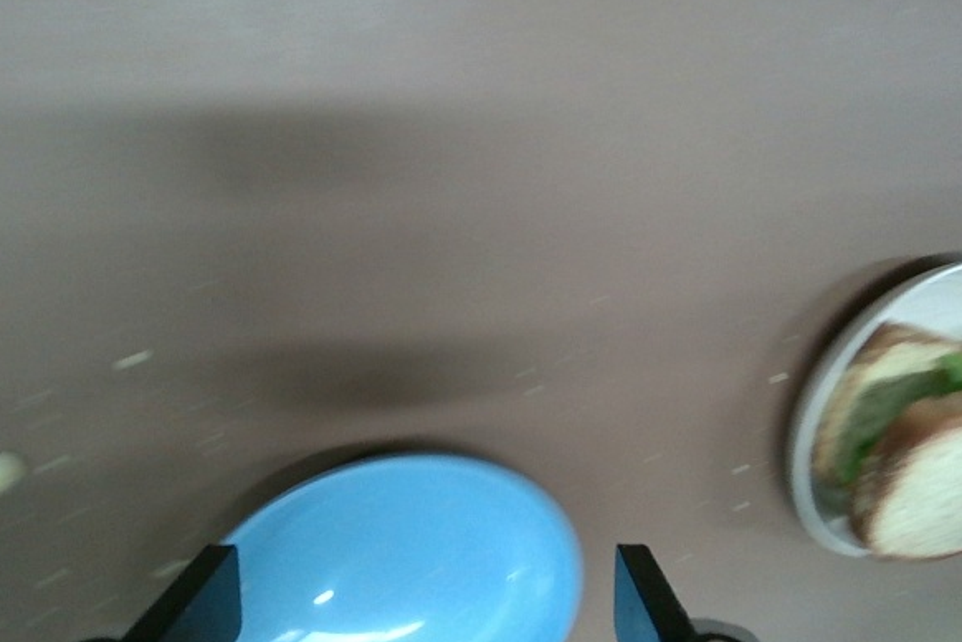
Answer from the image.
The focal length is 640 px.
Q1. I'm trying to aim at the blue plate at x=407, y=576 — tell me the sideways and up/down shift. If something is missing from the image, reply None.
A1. Left by 0.023m; down by 0.089m.

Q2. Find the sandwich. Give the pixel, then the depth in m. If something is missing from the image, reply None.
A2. x=928, y=452, 0.329m

